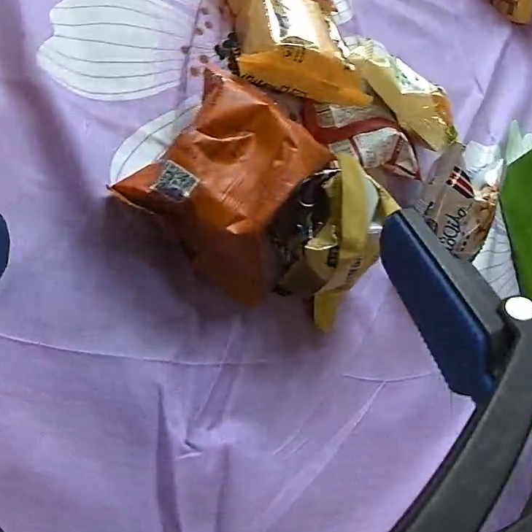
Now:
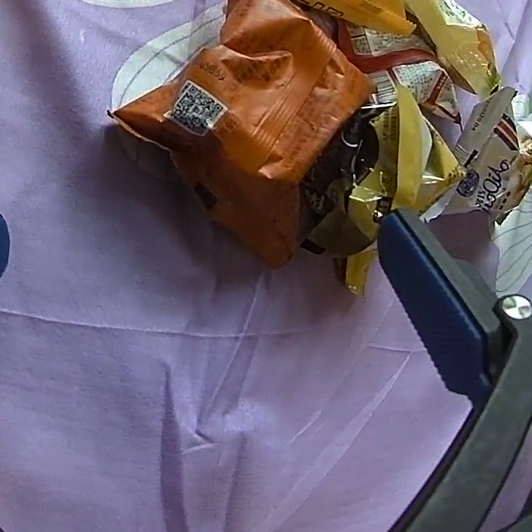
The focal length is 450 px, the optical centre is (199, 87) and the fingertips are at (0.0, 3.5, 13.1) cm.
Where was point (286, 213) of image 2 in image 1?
[253, 262]
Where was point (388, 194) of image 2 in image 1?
[338, 244]
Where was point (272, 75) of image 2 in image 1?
[237, 152]
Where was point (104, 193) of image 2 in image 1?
[106, 249]
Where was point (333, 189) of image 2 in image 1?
[293, 241]
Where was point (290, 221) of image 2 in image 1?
[258, 269]
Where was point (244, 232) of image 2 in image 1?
[221, 279]
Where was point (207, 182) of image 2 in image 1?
[188, 239]
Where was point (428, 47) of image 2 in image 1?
[388, 114]
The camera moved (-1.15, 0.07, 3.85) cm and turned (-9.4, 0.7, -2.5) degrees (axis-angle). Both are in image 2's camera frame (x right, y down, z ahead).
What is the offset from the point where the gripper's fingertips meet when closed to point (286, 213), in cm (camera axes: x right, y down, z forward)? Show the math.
Match in image 1: (253, 262)
Lens distortion: large, but it has little effect on this depth
Without the rotation = (253, 262) rotated by (9.4, -0.7, 2.5) degrees = (239, 183)
Shift in x = 239 - 286 = -47 px
Pixels from centre = 239 - 199 = 40 px
Depth = (focal length × move right - pixels from centre × move ahead) / shift = (450 × (-1.15) - 40 × 3.85) / (-47) = (-517.5 - 154) / (-47) = -671.5 / (-47) = 14.3 cm
Right of the camera ≈ 2.9 cm
Down from the camera ≈ 4.2 cm
Offset = (right, down, depth) - fingertips = (2.9, 4.2, 14.3) - (0.0, 3.5, 13.1) = (2.9, 0.7, 1.2) cm
Between the fingers? maybe
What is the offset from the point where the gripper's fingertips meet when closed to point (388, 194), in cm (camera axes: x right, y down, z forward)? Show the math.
Match in image 1: (338, 244)
Lens distortion: large, but it has little effect on this depth
Without the rotation = (338, 244) rotated by (9.4, -0.7, 2.5) degrees = (321, 170)
Shift in x = 321 - 388 = -67 px
Pixels from centre = 321 - 199 = 122 px
Depth = (focal length × move right - pixels from centre × move ahead) / shift = (450 × (-1.15) - 122 × 3.85) / (-67) = (-517.5 - 469.7) / (-67) = -987.2 / (-67) = 14.7 cm
Right of the camera ≈ 6.7 cm
Down from the camera ≈ 3.8 cm
Offset = (right, down, depth) - fingertips = (6.7, 3.8, 14.7) - (0.0, 3.5, 13.1) = (6.7, 0.3, 1.6) cm
Between the fingers? no
